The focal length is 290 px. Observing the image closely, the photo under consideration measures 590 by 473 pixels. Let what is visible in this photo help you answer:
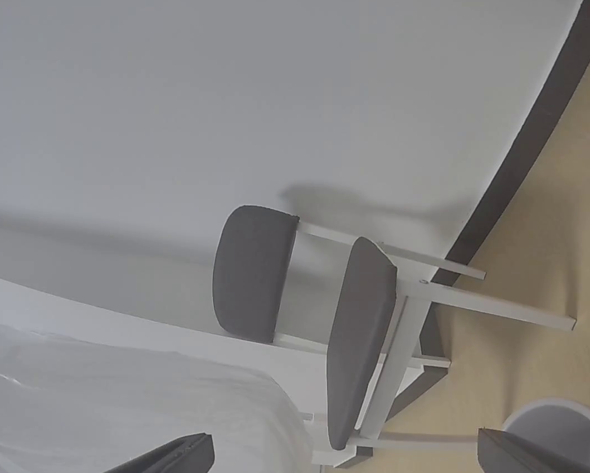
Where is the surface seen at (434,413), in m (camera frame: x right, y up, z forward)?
(0.485, -0.614, 0.816)

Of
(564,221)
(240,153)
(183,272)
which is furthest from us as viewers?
(183,272)

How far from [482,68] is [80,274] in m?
1.401

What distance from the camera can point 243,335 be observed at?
2.755 feet

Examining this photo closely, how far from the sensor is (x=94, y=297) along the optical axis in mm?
905

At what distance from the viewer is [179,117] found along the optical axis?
30.34 inches

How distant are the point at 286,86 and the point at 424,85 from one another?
32.6 centimetres

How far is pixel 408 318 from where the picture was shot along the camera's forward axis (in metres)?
0.427

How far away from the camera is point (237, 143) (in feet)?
2.606

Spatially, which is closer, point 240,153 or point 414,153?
point 414,153

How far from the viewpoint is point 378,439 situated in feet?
1.536

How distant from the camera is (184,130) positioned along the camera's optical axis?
0.792 metres

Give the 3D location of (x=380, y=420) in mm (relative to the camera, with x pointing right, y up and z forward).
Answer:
(157, -347, 459)

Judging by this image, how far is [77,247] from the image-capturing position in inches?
42.63

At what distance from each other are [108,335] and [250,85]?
0.988 metres

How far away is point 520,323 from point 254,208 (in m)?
0.756

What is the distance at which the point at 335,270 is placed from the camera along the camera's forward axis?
997 millimetres

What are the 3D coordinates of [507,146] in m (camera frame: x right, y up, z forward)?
(0.550, 0.265, 0.645)

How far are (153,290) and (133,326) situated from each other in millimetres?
137

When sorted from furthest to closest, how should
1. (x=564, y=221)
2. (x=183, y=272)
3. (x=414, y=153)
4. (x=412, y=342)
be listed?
(x=183, y=272) → (x=414, y=153) → (x=564, y=221) → (x=412, y=342)

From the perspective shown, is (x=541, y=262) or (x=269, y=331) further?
(x=269, y=331)

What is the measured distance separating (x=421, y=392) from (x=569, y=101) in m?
1.076

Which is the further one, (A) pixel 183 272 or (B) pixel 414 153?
(A) pixel 183 272
